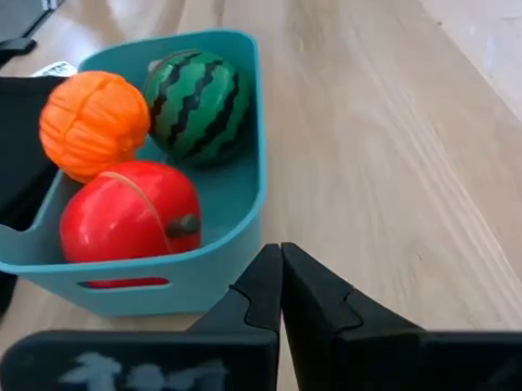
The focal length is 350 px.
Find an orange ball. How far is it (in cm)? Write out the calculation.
Position in the image: (94, 118)
Opposite edges: (44, 147), (142, 96)
Apparent size = √((142 - 44)² + (147 - 96)²) = 110 px
Physical size ≈ 5.1 cm
Distance from the camera = focal length × physical size / apparent size = 350 × 5.1 / 110 = 16.2 cm
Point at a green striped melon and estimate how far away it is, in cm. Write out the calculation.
Position in the image: (197, 92)
Opposite edges: (186, 163), (204, 52)
Apparent size = √((204 - 186)² + (163 - 52)²) = 112 px
Physical size ≈ 6.0 cm
Distance from the camera = focal length × physical size / apparent size = 350 × 6.0 / 112 = 18.8 cm
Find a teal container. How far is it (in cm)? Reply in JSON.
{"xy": [200, 270], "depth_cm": 12.7}
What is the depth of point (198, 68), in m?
0.182
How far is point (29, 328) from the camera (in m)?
0.165
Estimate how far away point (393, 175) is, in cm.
19.3
